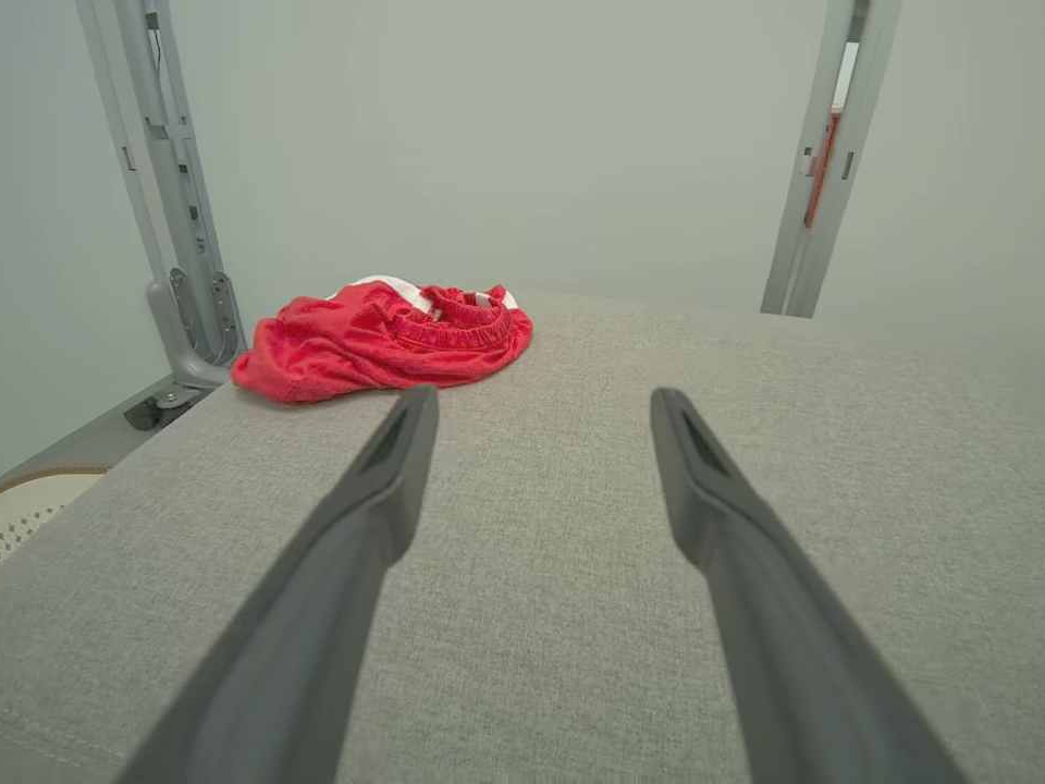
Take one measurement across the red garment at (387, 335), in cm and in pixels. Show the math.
True span: about 21.6 cm
Edges: (249, 351), (529, 320)
Span in the image = sqrt((529 - 249)^2 + (351 - 320)^2) = 282 px
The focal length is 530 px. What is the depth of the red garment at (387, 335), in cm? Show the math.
Depth = focal length * true span / span in the image = 530 * 21.6 / 282 = 40.6 cm
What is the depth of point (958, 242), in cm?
73.0
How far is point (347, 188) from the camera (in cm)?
89.6
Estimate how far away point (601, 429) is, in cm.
33.5
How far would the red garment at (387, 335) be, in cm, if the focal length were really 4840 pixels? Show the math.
Depth = focal length * true span / span in the image = 4840 * 21.6 / 282 = 370.7 cm
